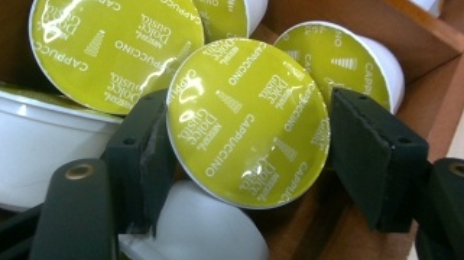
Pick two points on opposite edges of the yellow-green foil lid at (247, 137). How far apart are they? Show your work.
Physical size ≈ 4.4 cm
Endpoints: (247, 39), (247, 208)
Size in the image = 208 − 39 = 169 px
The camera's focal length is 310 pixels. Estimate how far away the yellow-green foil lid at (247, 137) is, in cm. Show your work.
Depth = focal length × physical size / size in the image = 310 × 4.4 / 169 = 8.1 cm
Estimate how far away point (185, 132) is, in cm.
7.9
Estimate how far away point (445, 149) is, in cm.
8.8
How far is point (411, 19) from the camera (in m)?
0.105
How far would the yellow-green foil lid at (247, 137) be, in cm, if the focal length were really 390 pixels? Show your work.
Depth = focal length × physical size / size in the image = 390 × 4.4 / 169 = 10.2 cm
